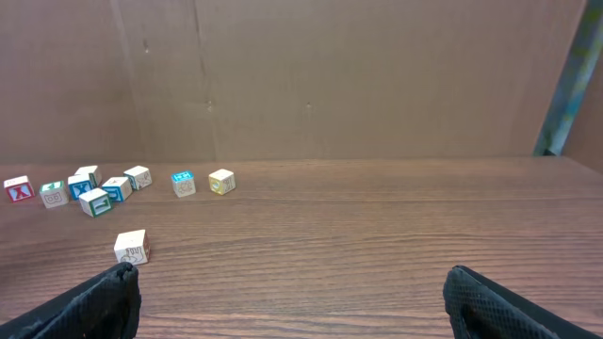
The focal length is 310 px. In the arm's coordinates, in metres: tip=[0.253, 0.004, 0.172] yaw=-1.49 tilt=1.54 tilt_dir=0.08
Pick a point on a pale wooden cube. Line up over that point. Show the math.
Pale wooden cube: at (222, 185)
Spot straight below the gripper: below the picture
Gap right in the picture ≈ -0.130 m
Gap up in the picture ≈ 0.371 m
Picture right, in the arm's axes = (cos(yaw), sin(yaw)) = (cos(-1.49), sin(-1.49)) = (0.081, -0.997)
Picture up, in the arm's axes = (-sin(yaw), cos(yaw)) = (0.997, 0.081)
Move = gap right × picture right + gap up × picture up = -0.130 × (0.081, -0.997) + 0.371 × (0.997, 0.081) = (0.359, 0.160) m
New position = tip + move = (0.253, 0.004) + (0.359, 0.160) = (0.612, 0.164) m
Distance to move = √(0.359² + 0.160²) = 0.393 m
Lined up before the move (within 0.02 m)? 0.393 ≥ 0.02, so no
